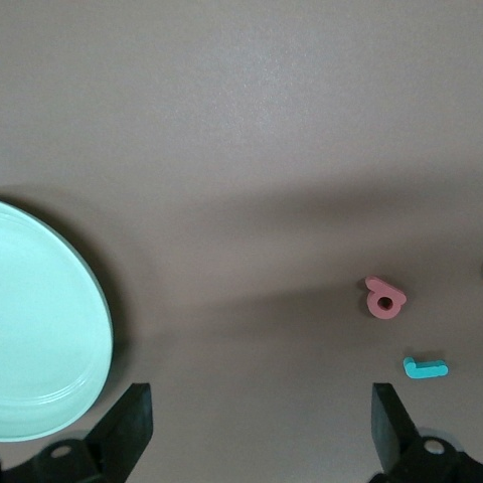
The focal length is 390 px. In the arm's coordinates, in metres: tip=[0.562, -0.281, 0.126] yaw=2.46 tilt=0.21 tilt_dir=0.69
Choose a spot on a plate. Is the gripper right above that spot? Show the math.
Plate: at (36, 322)
Going straight down, the gripper lands at: (279, 279)
Gap right in the image ≈ -0.190 m
Gap up in the image ≈ -0.033 m
Image right, in the arm's axes = (cos(yaw), sin(yaw)) = (cos(2.46), sin(2.46)) = (-0.777, 0.630)
Image up, in the arm's axes = (-sin(yaw), cos(yaw)) = (-0.630, -0.777)
Move = gap right × image right + gap up × image up = -0.190 × (-0.777, 0.630) + (-0.033) × (-0.630, -0.777) = (0.168, -0.094) m
New position = tip + move = (0.562, -0.281) + (0.168, -0.094) = (0.730, -0.375) m
Length of the move = √(0.168² + (-0.094)²) = 0.193 m
Lined up (within 0.02 m)? 0.193 ≥ 0.02, so no
